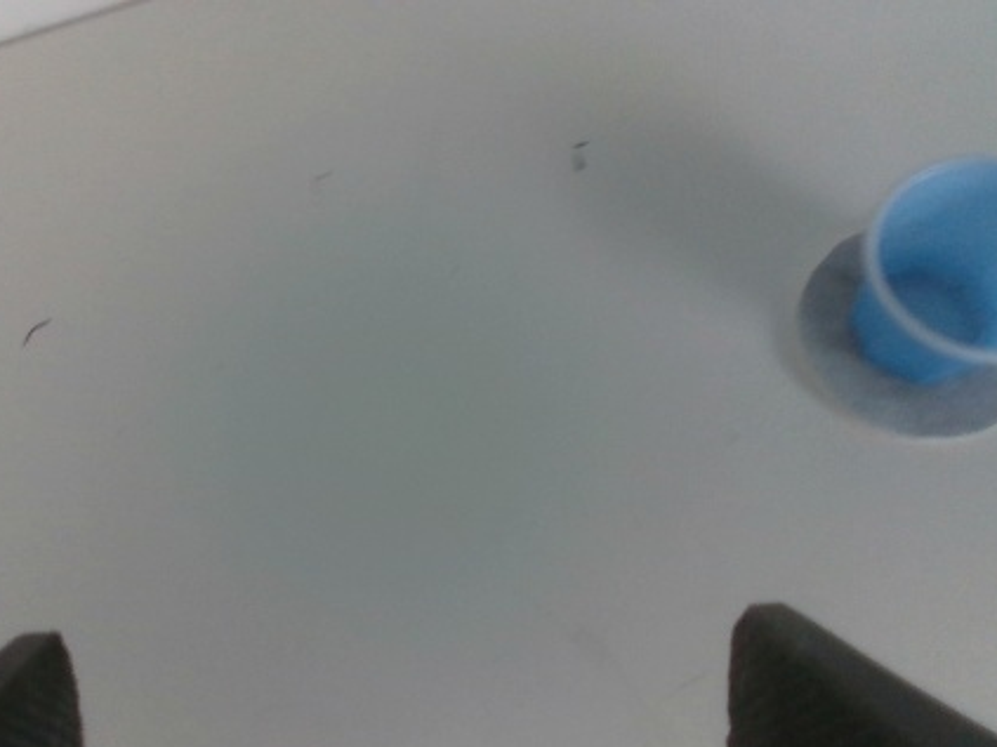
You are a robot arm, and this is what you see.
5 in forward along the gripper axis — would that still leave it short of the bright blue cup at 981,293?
yes
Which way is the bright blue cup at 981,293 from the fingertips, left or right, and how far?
right: 0.218 m
